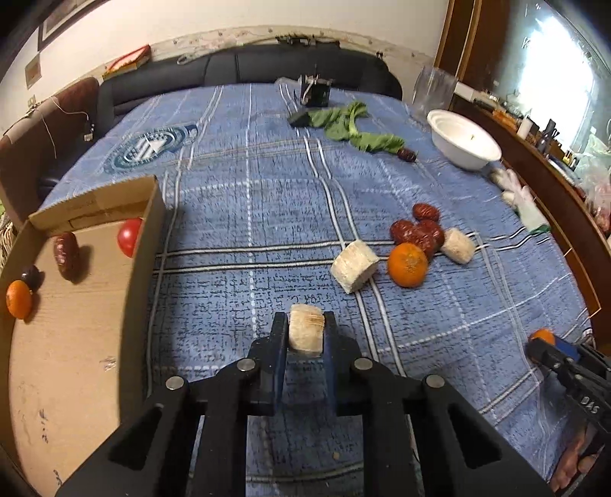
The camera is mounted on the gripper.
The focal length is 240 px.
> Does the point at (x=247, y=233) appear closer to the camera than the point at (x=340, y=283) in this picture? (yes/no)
No
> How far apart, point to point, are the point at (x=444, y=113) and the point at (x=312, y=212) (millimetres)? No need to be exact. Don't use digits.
Three hundred seventy-four millimetres
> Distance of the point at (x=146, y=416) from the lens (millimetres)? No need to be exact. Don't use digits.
Forty-eight millimetres
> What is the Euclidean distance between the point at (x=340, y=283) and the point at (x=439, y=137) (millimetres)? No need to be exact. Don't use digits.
Three hundred twenty-one millimetres
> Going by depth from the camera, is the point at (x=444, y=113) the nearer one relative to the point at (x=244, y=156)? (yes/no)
No
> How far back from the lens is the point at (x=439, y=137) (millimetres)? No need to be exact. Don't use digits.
Two hundred ninety-seven millimetres
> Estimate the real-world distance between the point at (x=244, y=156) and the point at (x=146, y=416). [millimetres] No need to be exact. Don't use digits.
Two hundred fifty-six millimetres
